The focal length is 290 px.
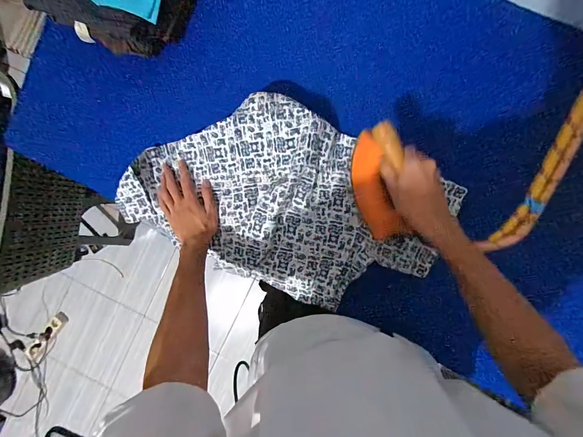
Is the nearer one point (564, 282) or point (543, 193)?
point (543, 193)

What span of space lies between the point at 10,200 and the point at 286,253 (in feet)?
2.164

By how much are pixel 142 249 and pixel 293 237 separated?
44.44 inches

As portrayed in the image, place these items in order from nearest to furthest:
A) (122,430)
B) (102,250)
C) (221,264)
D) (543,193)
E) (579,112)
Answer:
1. (122,430)
2. (579,112)
3. (543,193)
4. (221,264)
5. (102,250)

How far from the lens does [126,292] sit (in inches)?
55.29

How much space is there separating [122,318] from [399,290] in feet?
4.614

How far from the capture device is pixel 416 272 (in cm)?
53.9

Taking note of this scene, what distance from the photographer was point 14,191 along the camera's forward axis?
0.680 meters

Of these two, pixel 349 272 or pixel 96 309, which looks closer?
pixel 349 272

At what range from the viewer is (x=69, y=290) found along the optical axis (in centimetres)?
137.8

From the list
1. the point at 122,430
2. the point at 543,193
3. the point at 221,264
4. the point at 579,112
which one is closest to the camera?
the point at 122,430

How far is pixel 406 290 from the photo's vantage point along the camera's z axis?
0.535 m

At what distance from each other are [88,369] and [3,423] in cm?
55.4

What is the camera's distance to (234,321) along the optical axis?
4.539 feet

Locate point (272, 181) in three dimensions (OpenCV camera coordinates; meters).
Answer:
(-0.035, -0.069, 0.542)

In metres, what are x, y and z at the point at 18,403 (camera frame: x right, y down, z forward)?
(-1.368, 0.927, 1.457)

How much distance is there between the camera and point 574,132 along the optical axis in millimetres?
401

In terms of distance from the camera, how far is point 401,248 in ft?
1.814

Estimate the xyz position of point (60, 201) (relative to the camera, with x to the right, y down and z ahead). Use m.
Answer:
(-0.650, -0.047, 0.819)

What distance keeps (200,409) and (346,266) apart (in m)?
0.334

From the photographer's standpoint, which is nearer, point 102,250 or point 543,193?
point 543,193

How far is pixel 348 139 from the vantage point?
547 millimetres

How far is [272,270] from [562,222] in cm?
63.2
